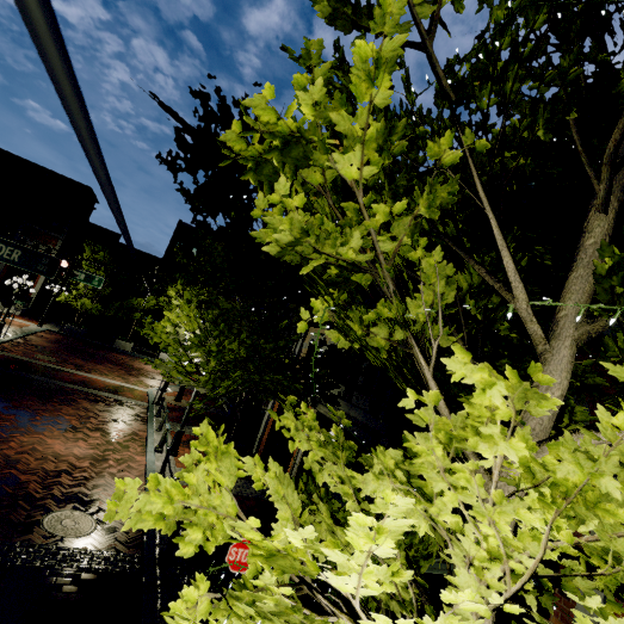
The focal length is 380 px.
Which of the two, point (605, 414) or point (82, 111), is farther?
point (605, 414)

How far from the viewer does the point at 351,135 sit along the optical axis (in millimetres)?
1803

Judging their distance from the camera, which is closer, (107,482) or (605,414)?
(605,414)

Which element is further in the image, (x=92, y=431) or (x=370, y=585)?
(x=92, y=431)

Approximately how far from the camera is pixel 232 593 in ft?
7.22

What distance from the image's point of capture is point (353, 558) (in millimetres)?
1592

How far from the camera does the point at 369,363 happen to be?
11864mm

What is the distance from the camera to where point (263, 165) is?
2.26 m

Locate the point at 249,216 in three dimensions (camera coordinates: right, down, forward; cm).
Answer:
(-166, -264, 1034)

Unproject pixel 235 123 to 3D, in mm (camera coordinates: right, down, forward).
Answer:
(-441, -1108, 2182)

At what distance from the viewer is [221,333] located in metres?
8.03

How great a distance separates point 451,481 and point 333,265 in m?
1.41

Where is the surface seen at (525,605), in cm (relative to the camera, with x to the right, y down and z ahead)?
(336, 456, 615)

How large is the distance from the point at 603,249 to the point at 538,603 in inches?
255

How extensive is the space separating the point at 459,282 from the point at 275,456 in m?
13.9

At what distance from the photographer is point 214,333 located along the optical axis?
7.83m

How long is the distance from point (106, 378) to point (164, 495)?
22108mm

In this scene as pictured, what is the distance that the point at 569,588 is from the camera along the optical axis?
1.82m

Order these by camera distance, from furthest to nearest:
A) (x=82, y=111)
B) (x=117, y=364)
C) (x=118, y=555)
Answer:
(x=117, y=364)
(x=118, y=555)
(x=82, y=111)

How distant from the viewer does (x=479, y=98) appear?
8.62 feet

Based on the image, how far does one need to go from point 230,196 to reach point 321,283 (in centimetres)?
751

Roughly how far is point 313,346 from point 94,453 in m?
7.40

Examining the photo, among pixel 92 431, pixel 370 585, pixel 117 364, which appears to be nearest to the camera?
pixel 370 585
